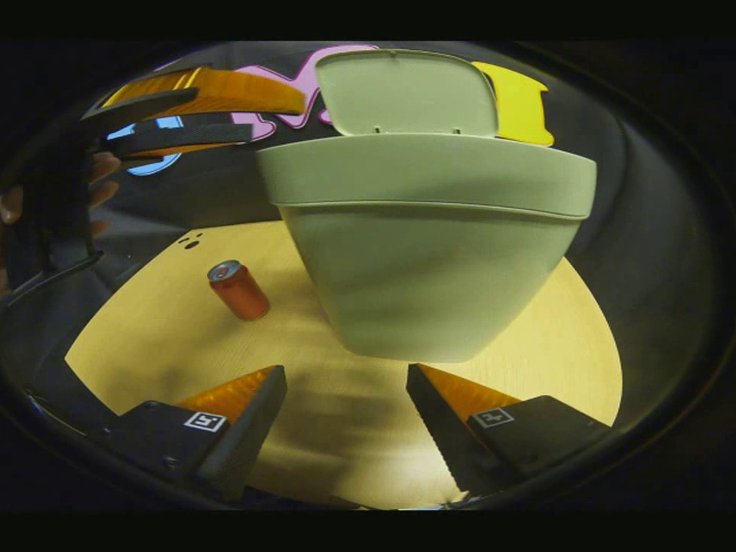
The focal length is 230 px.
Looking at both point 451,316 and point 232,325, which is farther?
point 232,325

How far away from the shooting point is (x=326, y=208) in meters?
0.133

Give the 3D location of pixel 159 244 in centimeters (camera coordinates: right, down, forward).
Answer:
(-82.0, -17.1, 61.7)

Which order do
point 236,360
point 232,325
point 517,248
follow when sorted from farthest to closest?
point 232,325
point 236,360
point 517,248

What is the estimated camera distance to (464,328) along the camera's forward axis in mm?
201

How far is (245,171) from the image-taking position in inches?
18.91

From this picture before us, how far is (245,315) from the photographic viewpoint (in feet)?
1.083

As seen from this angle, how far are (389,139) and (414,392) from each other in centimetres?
16.7

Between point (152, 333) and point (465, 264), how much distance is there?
581 mm

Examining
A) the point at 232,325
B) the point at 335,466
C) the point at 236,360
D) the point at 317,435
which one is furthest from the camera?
the point at 232,325

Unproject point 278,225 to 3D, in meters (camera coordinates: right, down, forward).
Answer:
(-0.253, -0.172, 0.622)

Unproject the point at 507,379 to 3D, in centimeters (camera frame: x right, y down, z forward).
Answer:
(18.1, 13.8, 21.9)

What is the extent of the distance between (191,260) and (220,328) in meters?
0.350

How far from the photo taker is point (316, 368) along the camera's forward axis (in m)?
0.267

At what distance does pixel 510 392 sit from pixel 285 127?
656 mm

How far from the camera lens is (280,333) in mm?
314

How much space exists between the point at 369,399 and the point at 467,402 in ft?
0.588

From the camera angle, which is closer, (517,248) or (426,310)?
(517,248)

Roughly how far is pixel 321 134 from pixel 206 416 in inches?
21.07

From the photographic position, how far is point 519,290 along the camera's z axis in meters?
0.158

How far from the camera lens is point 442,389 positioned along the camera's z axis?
0.104m

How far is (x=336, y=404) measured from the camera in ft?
0.743

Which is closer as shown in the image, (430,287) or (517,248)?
(517,248)
